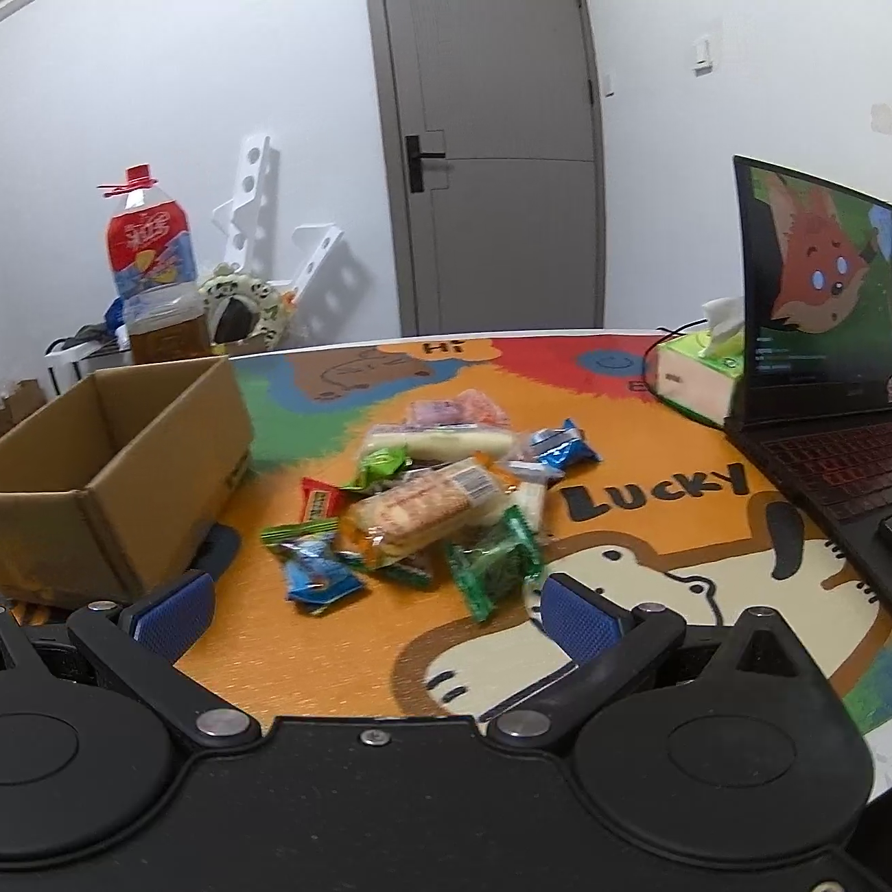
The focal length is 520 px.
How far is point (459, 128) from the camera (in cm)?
166.7
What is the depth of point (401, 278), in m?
1.988
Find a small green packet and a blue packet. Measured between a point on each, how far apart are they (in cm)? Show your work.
Small green packet: pixel (491, 568), depth ≈ 26.8 cm
Blue packet: pixel (560, 447), depth ≈ 37.5 cm
Offset in the image plane ≈ 10.3 cm
Depth offset = 37.5 - 26.8 = 10.7 cm
Distance = √(offset in the image plane² + depth offset²) = √(10.3² + 10.7²) = 14.9 cm
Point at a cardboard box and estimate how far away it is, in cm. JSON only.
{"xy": [99, 497], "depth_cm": 23.4}
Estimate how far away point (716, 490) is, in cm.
33.6
